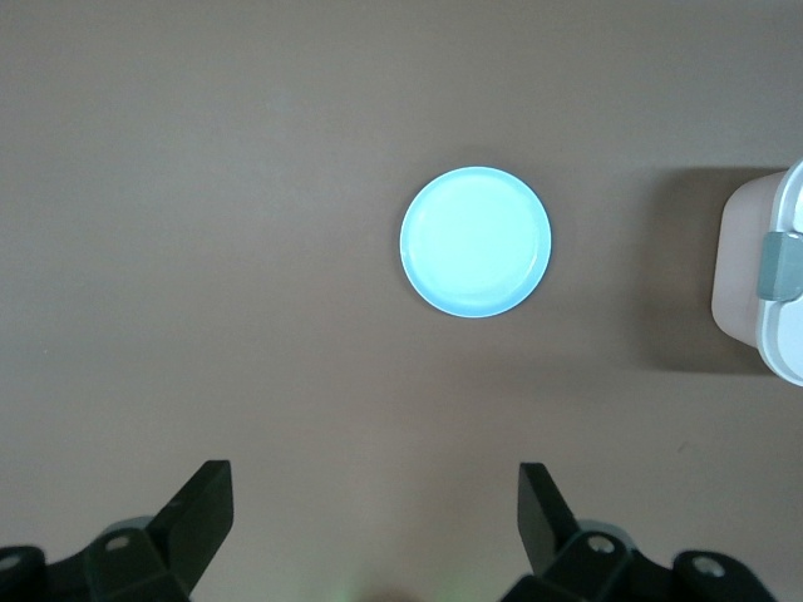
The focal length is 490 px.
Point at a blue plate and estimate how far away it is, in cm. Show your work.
Pixel: (476, 242)
Edges: (399, 242), (551, 242)
Apparent size = 551 - 399 = 152 px
True size ~ 18.7 cm
Depth = focal length * true size / apparent size = 490 * 18.7 / 152 = 60.3 cm
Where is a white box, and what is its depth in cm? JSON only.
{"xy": [768, 295], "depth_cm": 45.9}
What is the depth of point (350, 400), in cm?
66.1
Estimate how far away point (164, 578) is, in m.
0.091
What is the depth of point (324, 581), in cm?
70.4
